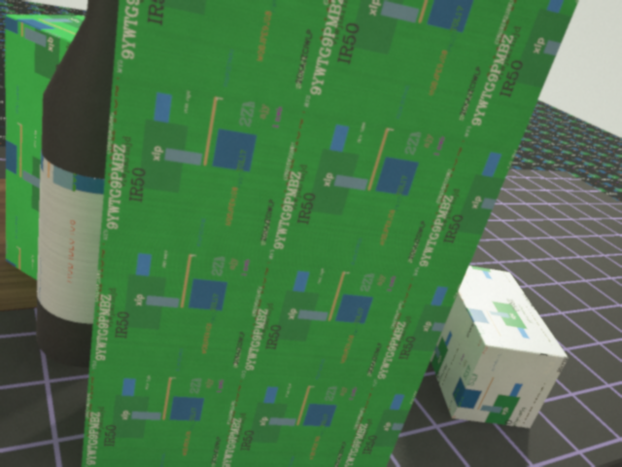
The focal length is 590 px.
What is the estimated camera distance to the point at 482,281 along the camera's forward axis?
524mm

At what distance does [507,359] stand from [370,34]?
0.287 m

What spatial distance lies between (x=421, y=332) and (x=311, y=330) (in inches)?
2.59

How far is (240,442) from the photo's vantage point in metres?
0.365

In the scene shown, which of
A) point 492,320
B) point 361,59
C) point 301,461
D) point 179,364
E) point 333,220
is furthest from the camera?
point 492,320

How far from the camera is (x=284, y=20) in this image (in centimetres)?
24.8

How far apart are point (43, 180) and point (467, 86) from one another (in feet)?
0.866

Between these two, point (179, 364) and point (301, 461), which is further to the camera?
point (301, 461)

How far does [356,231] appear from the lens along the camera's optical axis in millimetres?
304

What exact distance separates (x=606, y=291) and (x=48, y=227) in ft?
2.163

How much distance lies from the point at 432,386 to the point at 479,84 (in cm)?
30.0

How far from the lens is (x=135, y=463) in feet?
1.179

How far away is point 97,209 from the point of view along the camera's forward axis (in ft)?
1.210

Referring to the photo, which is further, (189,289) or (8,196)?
(8,196)

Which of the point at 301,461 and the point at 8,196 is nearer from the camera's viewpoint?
the point at 301,461

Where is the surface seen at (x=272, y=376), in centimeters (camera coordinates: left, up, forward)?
(2.2, -8.3, 34.3)

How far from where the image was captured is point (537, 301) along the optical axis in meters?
0.680

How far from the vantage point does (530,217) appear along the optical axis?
920 millimetres

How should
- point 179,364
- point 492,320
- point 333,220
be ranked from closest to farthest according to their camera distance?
point 333,220 < point 179,364 < point 492,320

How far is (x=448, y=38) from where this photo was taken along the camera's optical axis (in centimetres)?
26.3

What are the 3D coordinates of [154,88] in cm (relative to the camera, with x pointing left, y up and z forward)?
(6.7, 6.2, 25.2)

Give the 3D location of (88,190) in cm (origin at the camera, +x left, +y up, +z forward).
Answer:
(13.6, 2.6, 36.2)

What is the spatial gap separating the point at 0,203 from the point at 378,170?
45.9 centimetres
